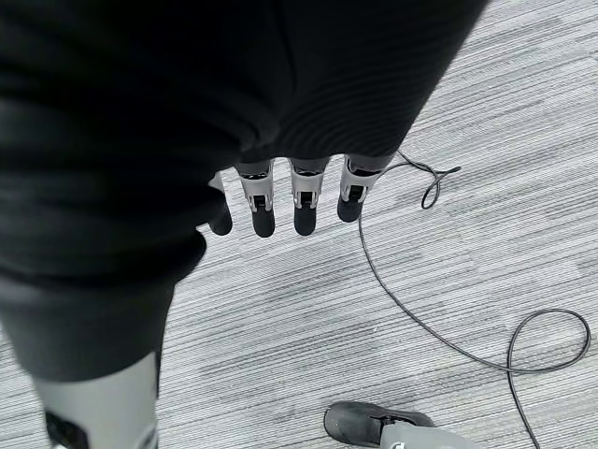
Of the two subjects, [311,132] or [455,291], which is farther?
[455,291]

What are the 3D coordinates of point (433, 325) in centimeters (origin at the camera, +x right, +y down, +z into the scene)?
(28.6, 16.5, 57.2)

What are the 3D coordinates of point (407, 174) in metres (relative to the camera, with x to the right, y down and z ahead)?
(0.275, -0.144, 0.661)

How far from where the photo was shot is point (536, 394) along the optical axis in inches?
20.38

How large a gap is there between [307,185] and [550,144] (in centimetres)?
76.4

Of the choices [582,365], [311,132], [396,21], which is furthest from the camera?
[582,365]

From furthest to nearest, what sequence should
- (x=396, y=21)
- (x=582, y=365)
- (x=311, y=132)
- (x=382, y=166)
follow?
1. (x=582, y=365)
2. (x=382, y=166)
3. (x=311, y=132)
4. (x=396, y=21)

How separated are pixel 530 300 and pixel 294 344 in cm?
45.5

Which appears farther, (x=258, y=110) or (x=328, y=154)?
(x=328, y=154)

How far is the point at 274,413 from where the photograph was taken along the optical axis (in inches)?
22.64

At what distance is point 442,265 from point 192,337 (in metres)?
0.54

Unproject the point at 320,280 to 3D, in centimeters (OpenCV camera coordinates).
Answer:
(7.5, 8.7, 62.5)

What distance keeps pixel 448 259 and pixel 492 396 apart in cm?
25.3

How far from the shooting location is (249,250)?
665 millimetres

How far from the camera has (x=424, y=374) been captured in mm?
555

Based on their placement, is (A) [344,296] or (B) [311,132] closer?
(B) [311,132]

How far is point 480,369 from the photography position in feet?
1.79

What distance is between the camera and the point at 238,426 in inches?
22.85

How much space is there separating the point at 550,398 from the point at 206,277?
68.6 cm

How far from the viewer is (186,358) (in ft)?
2.06

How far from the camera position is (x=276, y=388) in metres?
0.58

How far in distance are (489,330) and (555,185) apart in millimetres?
336

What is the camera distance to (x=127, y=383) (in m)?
0.07
